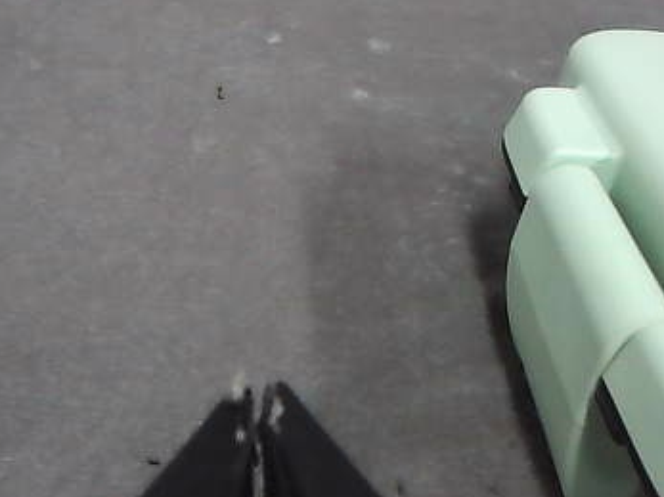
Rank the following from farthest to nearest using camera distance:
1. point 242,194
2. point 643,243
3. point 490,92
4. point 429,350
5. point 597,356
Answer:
1. point 490,92
2. point 242,194
3. point 429,350
4. point 643,243
5. point 597,356

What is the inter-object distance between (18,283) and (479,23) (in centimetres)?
37.2

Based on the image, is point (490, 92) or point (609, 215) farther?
point (490, 92)

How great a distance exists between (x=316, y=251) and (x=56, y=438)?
5.18 inches

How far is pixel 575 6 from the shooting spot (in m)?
0.62

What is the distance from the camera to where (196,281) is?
32.4 cm

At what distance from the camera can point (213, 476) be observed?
3.68 inches

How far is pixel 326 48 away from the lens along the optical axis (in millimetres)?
514

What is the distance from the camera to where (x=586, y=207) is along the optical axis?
0.26 meters

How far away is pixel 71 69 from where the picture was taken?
456 millimetres

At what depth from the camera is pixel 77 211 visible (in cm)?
35.1

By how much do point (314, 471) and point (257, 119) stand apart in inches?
13.83

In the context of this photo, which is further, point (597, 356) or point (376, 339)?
point (376, 339)

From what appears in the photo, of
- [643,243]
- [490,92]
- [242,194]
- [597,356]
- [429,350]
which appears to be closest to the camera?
[597,356]

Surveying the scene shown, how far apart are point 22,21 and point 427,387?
0.35m

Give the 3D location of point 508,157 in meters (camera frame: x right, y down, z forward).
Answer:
(0.062, -0.033, 0.315)

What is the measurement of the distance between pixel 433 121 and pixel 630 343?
25.2cm

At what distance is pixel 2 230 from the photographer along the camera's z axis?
1.097ft

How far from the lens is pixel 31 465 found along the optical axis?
0.25 metres

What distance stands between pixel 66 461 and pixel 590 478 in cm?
14.8

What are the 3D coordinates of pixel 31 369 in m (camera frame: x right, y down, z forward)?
(-0.098, 0.040, 0.278)

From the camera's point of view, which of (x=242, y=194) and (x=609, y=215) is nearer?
(x=609, y=215)

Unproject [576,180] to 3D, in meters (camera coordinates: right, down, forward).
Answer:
(0.074, -0.021, 0.272)
